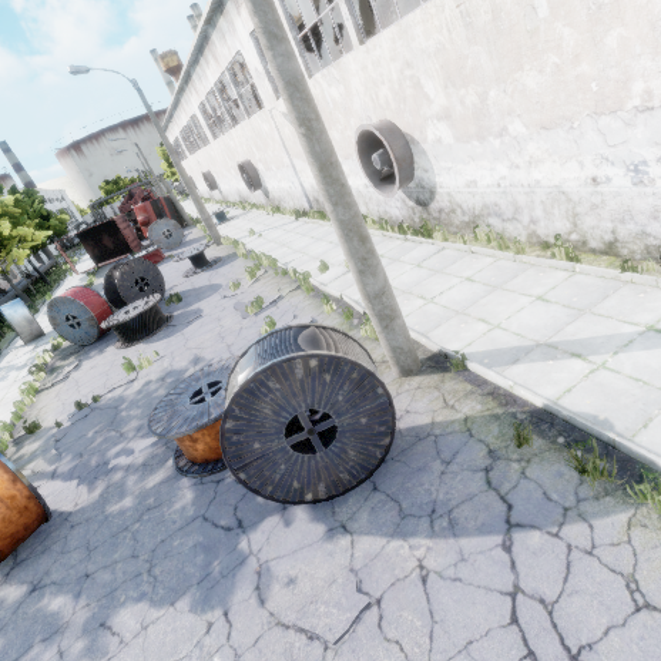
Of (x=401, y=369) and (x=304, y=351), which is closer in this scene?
(x=304, y=351)

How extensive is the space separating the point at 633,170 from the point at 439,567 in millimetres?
6533

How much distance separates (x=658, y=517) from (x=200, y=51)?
29422 mm

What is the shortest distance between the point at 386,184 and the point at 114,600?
11682 mm

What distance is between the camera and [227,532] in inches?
249

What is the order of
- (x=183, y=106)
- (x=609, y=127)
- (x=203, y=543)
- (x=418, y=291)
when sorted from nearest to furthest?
(x=203, y=543), (x=609, y=127), (x=418, y=291), (x=183, y=106)

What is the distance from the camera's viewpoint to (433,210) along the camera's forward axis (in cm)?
1258

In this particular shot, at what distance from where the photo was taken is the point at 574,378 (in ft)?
19.6

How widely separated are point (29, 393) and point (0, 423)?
1.06 m

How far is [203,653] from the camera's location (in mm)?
5009

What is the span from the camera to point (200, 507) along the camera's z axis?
274 inches

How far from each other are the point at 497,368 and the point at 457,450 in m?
1.66

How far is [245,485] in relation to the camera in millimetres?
5700

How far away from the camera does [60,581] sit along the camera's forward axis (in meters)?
6.87

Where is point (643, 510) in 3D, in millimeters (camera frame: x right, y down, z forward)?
(2919, 1657, 4254)

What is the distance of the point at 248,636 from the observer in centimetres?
494

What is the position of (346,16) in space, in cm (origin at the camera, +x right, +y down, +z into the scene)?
(44, -827, 1127)

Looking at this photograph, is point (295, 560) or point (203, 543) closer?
point (295, 560)

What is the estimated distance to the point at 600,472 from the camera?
474cm

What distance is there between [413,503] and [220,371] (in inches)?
178

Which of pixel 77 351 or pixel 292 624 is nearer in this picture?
pixel 292 624

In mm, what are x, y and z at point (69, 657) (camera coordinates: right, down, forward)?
(-2947, 3676, 5697)

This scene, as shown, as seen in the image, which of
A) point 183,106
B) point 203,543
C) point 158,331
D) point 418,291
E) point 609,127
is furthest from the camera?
point 183,106
